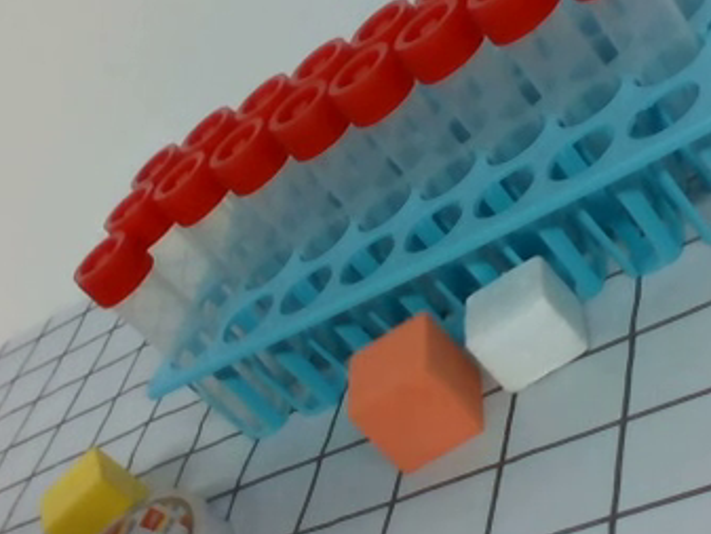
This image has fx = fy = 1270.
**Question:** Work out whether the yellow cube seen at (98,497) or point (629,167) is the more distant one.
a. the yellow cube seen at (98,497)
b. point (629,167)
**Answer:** a

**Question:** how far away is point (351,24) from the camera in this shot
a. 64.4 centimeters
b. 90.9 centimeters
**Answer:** a

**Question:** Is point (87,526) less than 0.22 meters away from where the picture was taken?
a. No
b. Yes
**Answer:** a

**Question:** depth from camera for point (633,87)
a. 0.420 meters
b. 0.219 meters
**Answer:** a

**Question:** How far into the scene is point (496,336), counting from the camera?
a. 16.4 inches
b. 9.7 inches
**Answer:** a

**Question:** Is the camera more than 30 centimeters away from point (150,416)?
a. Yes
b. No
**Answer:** a

